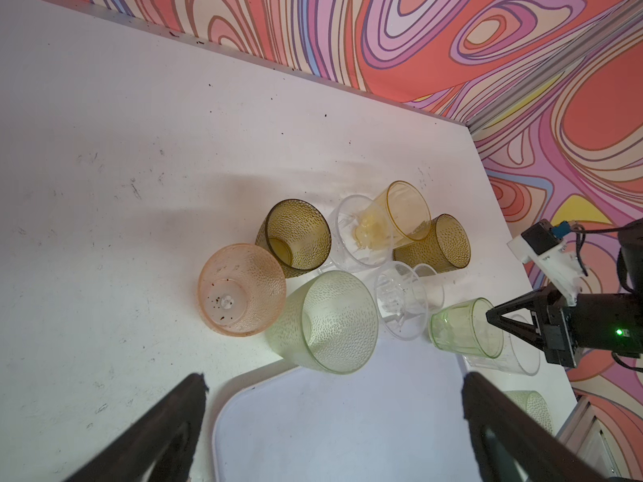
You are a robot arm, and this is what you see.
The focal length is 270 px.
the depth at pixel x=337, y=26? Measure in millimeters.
441 millimeters.
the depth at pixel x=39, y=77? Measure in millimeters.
274 millimeters.
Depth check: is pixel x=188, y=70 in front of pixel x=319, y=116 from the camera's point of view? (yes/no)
Yes.
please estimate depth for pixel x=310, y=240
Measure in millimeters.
319 millimeters.
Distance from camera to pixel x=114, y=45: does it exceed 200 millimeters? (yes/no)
Yes.
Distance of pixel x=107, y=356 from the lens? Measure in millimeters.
237 millimeters.
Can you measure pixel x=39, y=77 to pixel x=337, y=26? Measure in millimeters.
391 millimeters.
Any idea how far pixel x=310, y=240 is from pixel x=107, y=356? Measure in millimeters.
207 millimeters.
